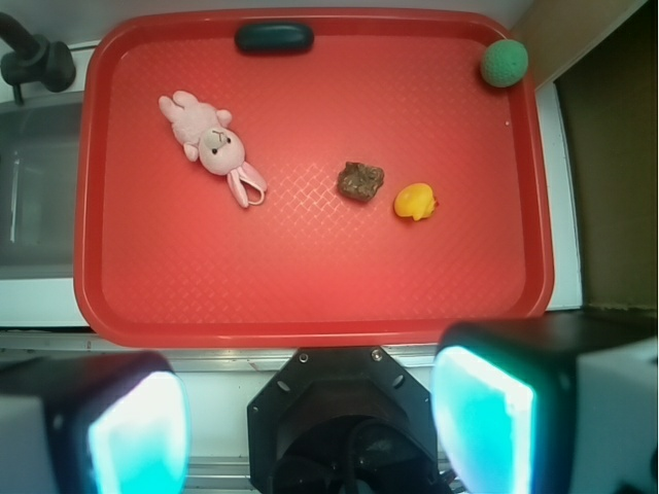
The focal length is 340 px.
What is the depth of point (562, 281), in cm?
30.3
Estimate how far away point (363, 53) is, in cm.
30.9
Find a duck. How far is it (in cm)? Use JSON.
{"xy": [414, 202], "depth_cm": 28.1}
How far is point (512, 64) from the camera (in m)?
0.284
